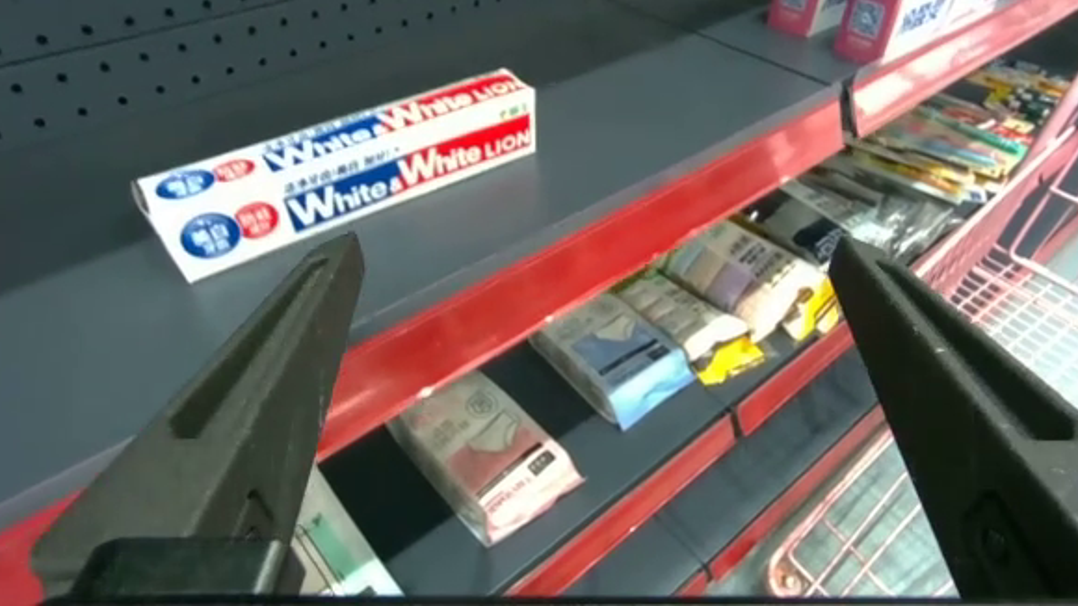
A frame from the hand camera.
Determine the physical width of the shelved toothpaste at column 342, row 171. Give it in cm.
about 5.1 centimeters
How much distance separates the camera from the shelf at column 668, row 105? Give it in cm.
about 40.5 centimeters
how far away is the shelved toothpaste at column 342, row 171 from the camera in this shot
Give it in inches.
about 11.7 inches
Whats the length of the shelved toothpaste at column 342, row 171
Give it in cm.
about 19.8 centimeters
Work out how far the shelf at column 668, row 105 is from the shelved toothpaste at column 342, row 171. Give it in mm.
about 219 millimeters
